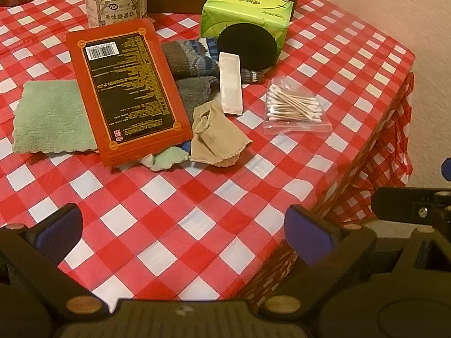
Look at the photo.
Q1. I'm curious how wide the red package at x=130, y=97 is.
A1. approximately 107 mm

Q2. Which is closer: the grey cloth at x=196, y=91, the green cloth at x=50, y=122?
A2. the green cloth

